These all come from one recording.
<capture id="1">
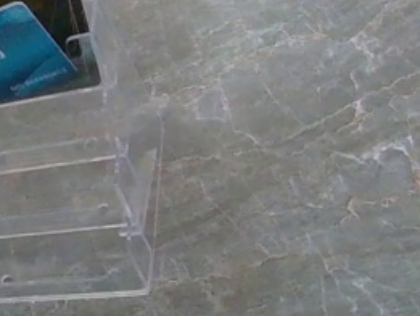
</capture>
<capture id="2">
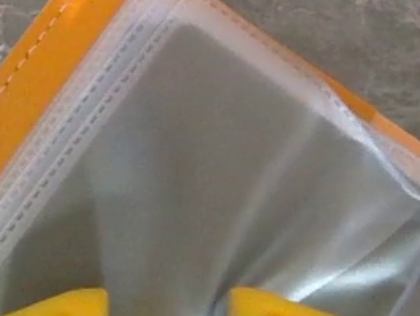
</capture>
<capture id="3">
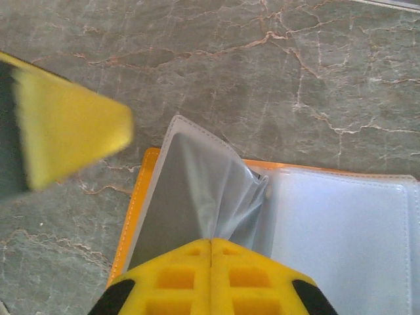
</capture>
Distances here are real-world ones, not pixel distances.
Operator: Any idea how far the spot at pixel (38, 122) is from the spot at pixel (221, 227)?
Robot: 8.4cm.
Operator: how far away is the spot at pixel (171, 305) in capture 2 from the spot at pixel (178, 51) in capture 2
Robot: 4.2cm.
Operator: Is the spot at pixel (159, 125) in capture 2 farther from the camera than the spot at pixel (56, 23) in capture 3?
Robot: No.
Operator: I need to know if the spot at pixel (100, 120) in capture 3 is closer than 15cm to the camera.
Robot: Yes.
